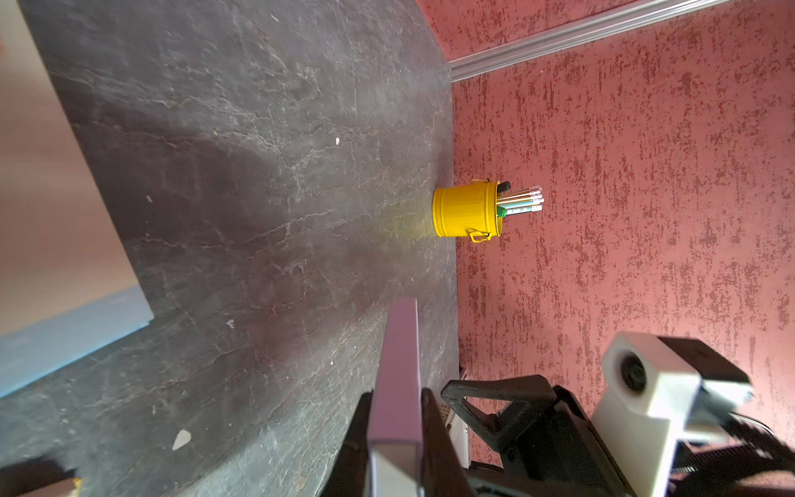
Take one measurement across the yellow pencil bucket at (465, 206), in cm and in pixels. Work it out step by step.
Real size ≈ 9.2 cm
Edges: (463, 185), (470, 237)
Size in the image = √((470 - 463)² + (237 - 185)²) = 52 px
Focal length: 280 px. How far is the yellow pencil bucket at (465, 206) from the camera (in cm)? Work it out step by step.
Depth = focal length · real size / size in the image = 280 · 9.2 / 52 = 49.5 cm
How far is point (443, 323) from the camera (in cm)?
58.6
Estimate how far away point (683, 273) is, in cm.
55.0
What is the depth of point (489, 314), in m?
0.717
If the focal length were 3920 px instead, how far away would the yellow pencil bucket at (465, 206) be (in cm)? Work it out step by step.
Depth = focal length · real size / size in the image = 3920 · 9.2 / 52 = 693.5 cm
